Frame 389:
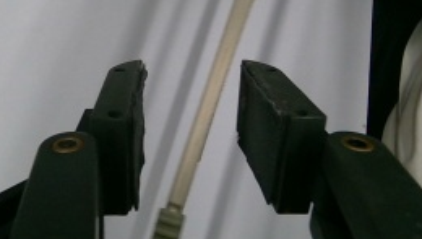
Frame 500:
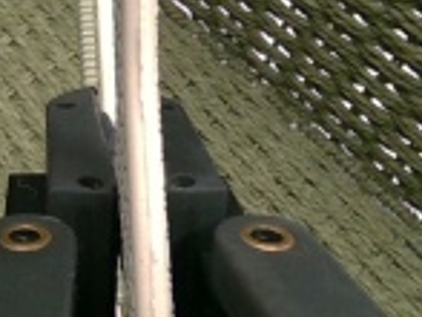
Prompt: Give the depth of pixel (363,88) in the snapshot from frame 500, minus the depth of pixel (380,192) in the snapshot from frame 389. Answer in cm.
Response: 21.4

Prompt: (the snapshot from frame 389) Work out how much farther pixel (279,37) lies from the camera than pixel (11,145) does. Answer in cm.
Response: 4.8

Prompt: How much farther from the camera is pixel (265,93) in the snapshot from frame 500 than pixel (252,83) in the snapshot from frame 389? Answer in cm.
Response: 22.4

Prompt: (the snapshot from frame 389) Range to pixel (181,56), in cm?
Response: 22.8

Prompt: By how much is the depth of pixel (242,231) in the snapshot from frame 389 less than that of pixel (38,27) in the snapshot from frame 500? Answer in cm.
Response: 11.6

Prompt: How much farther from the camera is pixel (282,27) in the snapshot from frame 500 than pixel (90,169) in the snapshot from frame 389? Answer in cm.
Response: 22.3

